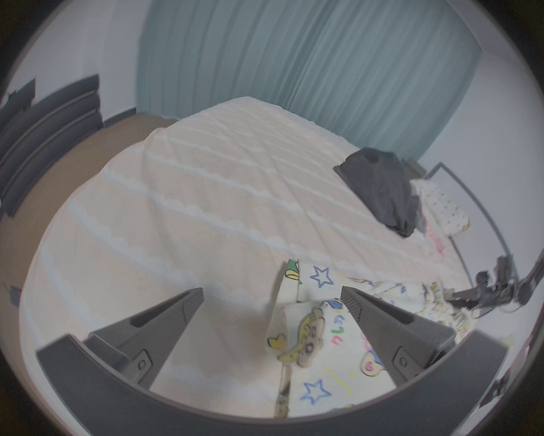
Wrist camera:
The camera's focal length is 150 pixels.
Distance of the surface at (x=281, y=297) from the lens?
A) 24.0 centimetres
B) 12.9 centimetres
B) 12.9 centimetres
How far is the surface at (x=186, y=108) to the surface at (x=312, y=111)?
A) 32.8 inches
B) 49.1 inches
B) 49.1 inches
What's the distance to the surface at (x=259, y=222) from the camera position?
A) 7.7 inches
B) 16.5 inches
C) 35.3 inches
A) 7.7 inches
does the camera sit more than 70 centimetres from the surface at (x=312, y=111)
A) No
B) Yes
B) Yes
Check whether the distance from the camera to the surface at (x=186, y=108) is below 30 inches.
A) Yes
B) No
B) No
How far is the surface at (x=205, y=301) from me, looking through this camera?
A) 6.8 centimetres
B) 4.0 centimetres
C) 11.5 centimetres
C) 11.5 centimetres
